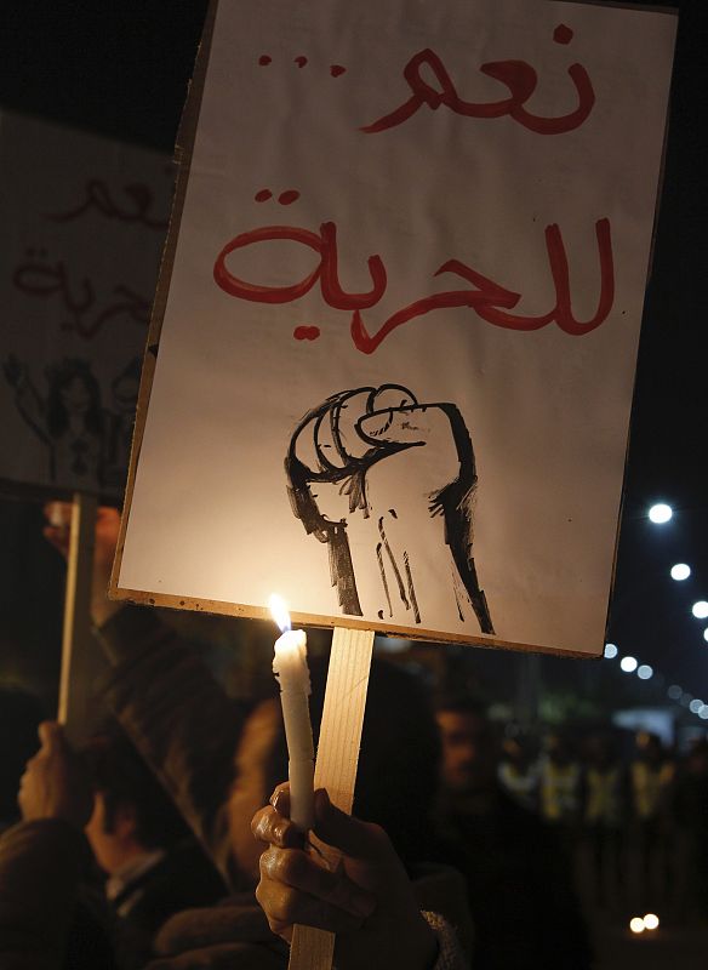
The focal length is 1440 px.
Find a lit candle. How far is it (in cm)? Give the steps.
Location: (295, 714)
Edge pixels: (275, 595), (307, 831)
Size in the image = √((307 − 275)² + (831 − 595)²) = 238 px
Actual size ≈ 14.6 cm
Depth = focal length × actual size ÷ size in the image = 1440 × 14.6 ÷ 238 = 88.3 cm
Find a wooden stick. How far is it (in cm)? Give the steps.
Location: (76, 594)
Edge pixels: (64, 723), (86, 495)
Size in the image = √((86 − 64)² + (723 − 495)²) = 229 px
Actual size ≈ 31.5 cm
Depth = focal length × actual size ÷ size in the image = 1440 × 31.5 ÷ 229 = 198.1 cm
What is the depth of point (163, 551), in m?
1.03
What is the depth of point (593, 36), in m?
1.09
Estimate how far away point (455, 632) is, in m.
1.02
